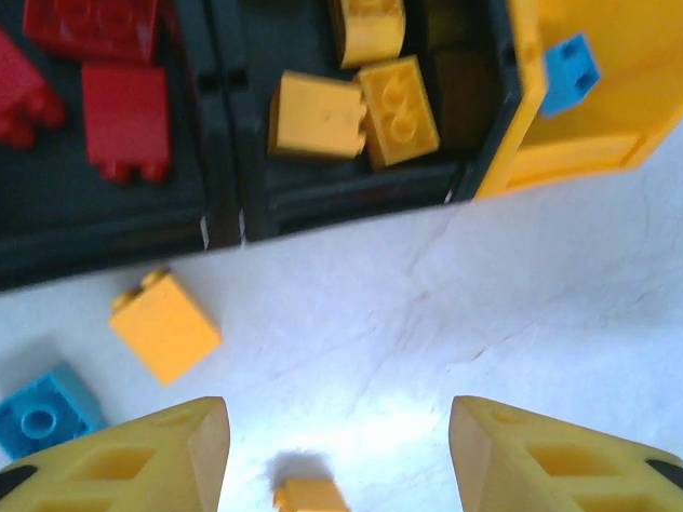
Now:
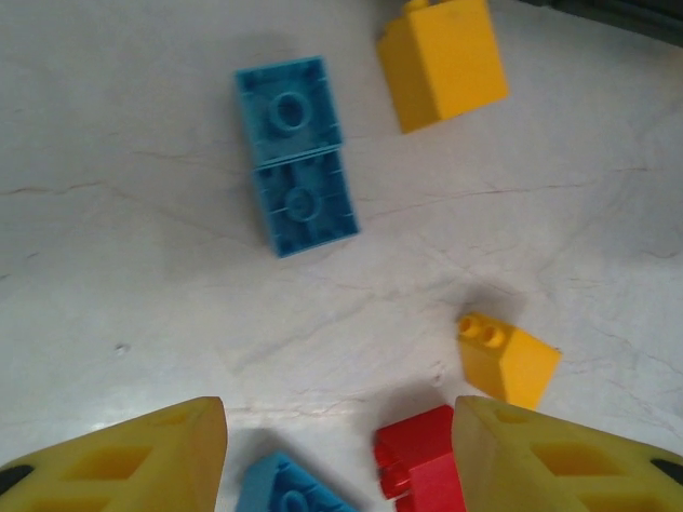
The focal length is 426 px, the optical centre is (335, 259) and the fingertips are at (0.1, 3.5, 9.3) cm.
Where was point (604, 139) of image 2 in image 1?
[374, 288]
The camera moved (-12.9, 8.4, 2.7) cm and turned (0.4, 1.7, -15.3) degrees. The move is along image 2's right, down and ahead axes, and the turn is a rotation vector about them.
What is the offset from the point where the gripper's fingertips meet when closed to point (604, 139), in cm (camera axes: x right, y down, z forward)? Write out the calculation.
Same point in image 1: (374, 288)
Lens distortion: small
Without the rotation = (374, 288) rotated by (-0.4, -1.7, 15.3) degrees = (352, 298)
Shift in x = 352 - 604 = -252 px
Pixels from centre = 352 - 335 = 17 px
Depth = (focal length * move right - pixels from centre * move ahead) / shift = (426 * (-12.9) - 17 * 2.7) / (-252) = (-5495.4 - 45.9) / (-252) = -5541.3 / (-252) = 22.0 cm
Right of the camera ≈ 14.1 cm
Down from the camera ≈ -6.3 cm
Offset = (right, down, depth) - fingertips = (14.1, -6.3, 22.0) - (0.1, 3.5, 9.3) = (14.0, -9.8, 12.7) cm
Between the fingers? no
